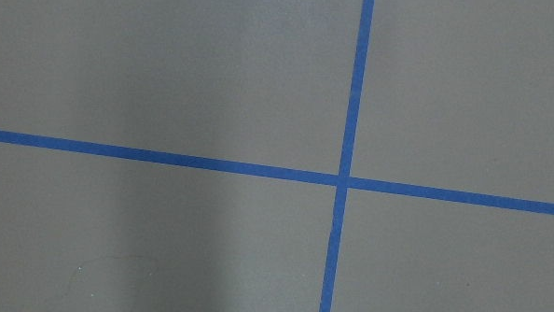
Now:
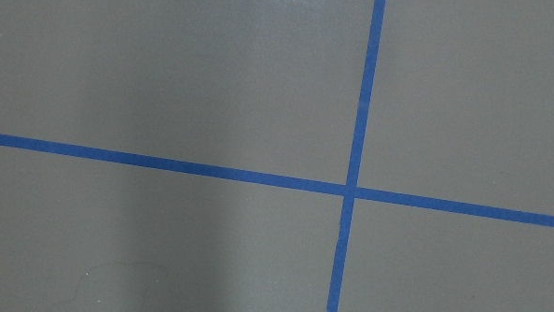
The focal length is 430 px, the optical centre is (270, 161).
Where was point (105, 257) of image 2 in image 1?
[98, 251]
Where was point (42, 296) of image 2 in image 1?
[35, 291]
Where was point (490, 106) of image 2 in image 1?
[482, 93]
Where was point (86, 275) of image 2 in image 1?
[79, 269]
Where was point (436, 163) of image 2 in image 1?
[429, 152]
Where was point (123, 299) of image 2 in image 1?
[117, 293]
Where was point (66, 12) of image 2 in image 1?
[54, 5]
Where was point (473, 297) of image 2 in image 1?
[467, 285]
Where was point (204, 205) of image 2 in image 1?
[197, 197]
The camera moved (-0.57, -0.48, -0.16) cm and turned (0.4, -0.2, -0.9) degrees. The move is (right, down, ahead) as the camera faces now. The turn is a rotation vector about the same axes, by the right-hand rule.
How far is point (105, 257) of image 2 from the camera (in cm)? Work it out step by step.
In image 1: (98, 251)
Lens distortion: small
Corrected for the turn = (98, 251) rotated by (-0.4, 0.2, 0.9) degrees = (98, 251)
Disparity in x = 98 - 105 = -7 px, too small to triangulate
Depth by eye: about 36.8 cm
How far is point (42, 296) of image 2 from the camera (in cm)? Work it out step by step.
In image 1: (35, 291)
Lens distortion: small
Corrected for the turn = (35, 291) rotated by (-0.4, 0.2, 0.9) degrees = (34, 290)
Disparity in x = 34 - 42 = -8 px, too small to triangulate
Depth by eye: about 36.8 cm
